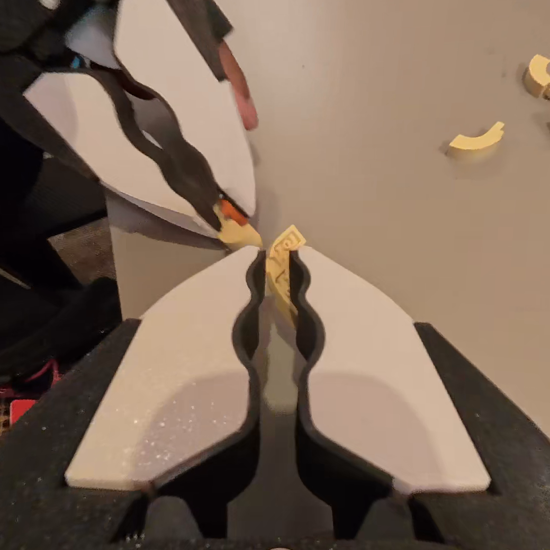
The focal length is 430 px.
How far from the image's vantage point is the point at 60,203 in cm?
39.6

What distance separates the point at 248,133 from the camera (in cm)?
24.3

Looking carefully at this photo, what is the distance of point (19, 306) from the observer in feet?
0.974

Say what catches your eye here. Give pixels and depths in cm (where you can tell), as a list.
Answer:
- table (477, 140): 19.9 cm
- single tan curved brick (282, 258)

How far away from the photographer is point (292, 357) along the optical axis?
177 mm

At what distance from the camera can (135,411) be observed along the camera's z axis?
0.073 metres

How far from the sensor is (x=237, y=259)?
0.117m

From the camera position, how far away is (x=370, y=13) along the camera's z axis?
0.882 feet

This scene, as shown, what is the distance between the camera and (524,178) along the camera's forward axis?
192 millimetres
